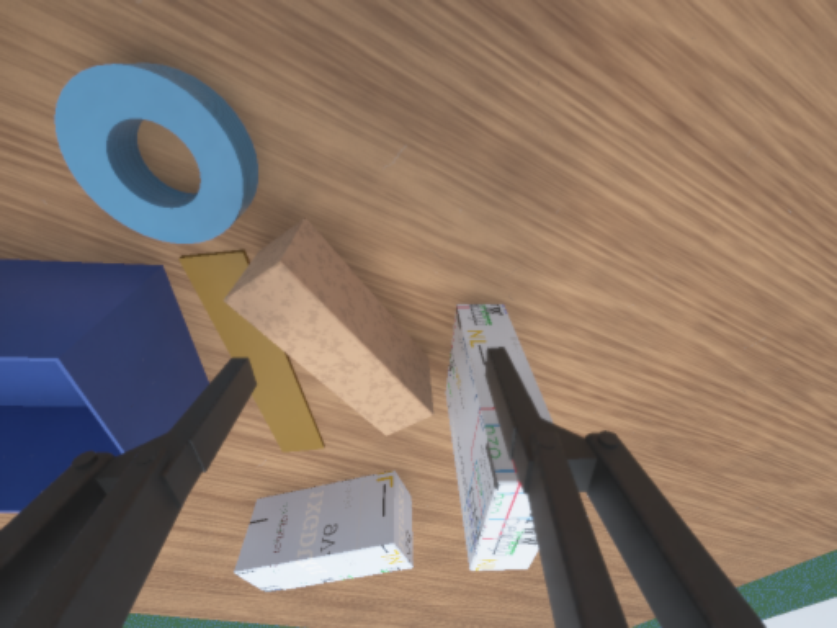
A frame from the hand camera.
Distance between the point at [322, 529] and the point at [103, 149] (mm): 271 mm
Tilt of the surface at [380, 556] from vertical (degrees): 90 degrees
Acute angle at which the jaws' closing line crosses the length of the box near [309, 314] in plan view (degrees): 59 degrees
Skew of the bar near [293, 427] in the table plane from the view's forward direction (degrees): 2 degrees
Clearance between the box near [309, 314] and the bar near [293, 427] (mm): 7 mm
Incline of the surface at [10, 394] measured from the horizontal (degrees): 0 degrees
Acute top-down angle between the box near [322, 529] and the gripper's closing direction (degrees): 15 degrees
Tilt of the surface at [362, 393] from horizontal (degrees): 0 degrees
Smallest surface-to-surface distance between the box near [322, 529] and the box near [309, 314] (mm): 109 mm
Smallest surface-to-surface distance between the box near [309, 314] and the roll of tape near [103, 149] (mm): 17 mm
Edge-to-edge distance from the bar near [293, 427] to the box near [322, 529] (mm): 51 mm
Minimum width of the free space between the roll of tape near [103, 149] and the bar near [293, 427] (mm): 13 mm
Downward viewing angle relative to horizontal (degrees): 54 degrees
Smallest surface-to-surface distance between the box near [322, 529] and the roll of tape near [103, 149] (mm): 226 mm
